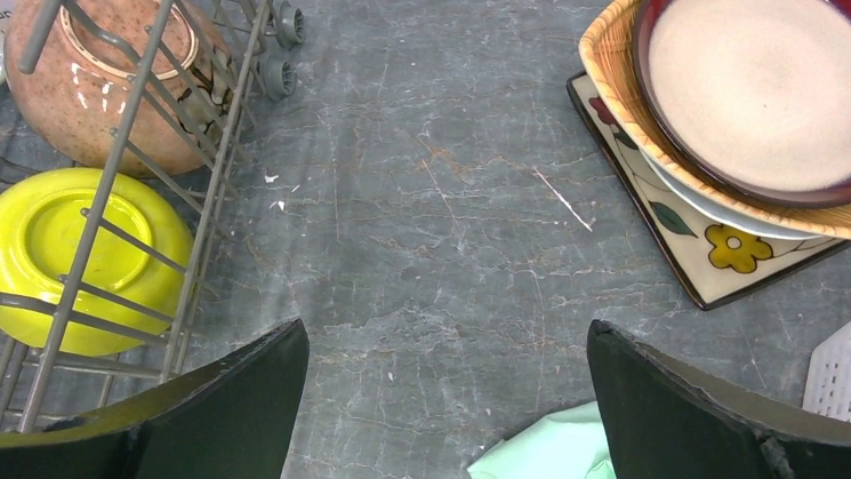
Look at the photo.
**To centre the square flowered plate at pixel 728,262, which direction would be productive to pan, left or right?**
right

**Would a gripper entering from the right border of the photo reach the woven tan plate at pixel 849,222 sooner than one entering from the left border?**
yes

